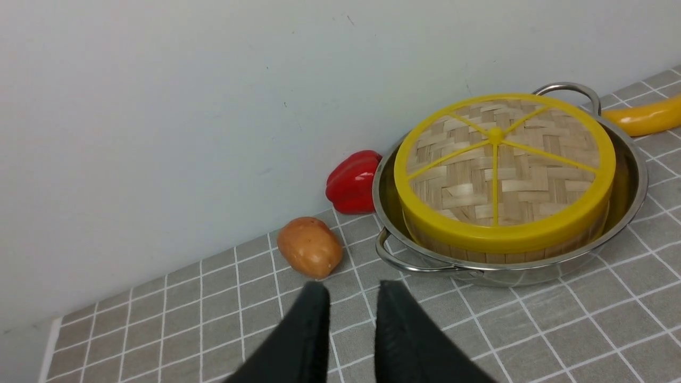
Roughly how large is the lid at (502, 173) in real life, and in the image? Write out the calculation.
True size ≈ 21.0 cm
Endpoints: (395, 173), (613, 173)
Size in the image = 613 - 395 = 218 px
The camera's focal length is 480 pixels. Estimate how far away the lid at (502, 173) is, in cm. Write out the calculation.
Distance = focal length · true size / size in the image = 480 · 21.0 / 218 = 46.2 cm
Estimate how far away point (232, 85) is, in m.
0.515
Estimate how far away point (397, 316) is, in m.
0.095
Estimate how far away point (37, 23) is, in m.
0.429
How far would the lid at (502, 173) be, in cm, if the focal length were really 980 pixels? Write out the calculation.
Distance = focal length · true size / size in the image = 980 · 21.0 / 218 = 94.4 cm
